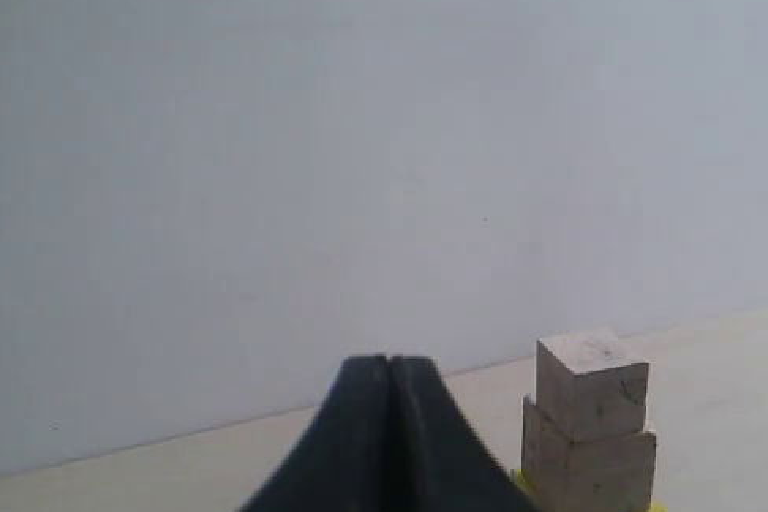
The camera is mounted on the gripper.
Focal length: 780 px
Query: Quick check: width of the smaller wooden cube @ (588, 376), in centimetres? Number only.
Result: 5.6
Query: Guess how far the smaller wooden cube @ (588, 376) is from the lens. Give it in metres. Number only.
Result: 0.363
